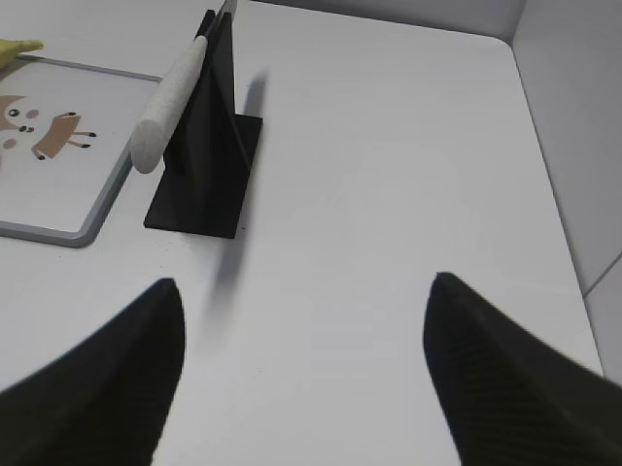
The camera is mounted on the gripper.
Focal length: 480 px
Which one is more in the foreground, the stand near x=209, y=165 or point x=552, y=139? The stand near x=209, y=165
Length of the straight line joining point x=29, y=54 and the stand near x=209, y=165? 29.0 centimetres
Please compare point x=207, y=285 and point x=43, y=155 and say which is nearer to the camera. Point x=207, y=285
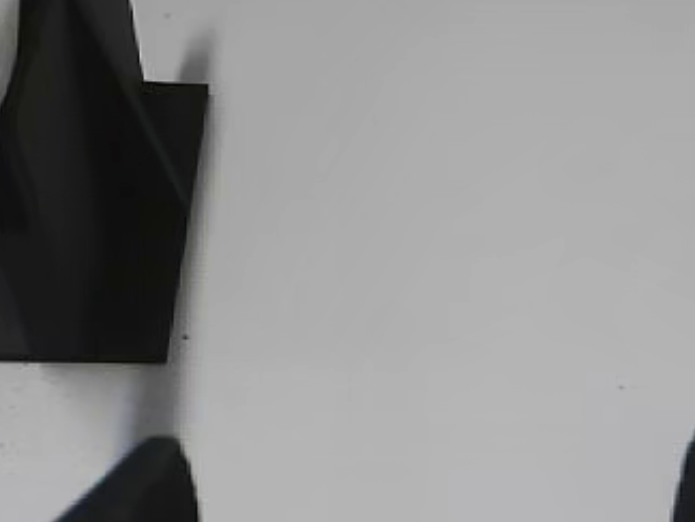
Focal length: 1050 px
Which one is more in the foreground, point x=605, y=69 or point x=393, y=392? Point x=393, y=392
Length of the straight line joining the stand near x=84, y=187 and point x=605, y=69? 26.9 centimetres
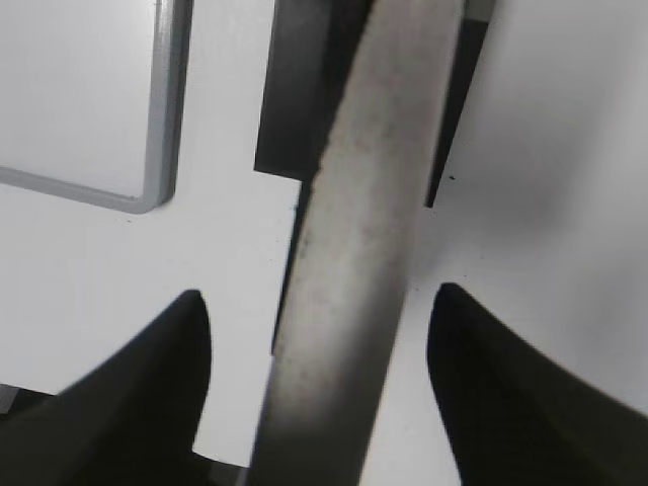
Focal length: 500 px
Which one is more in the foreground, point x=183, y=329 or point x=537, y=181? Point x=183, y=329
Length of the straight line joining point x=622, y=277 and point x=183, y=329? 20.5 centimetres
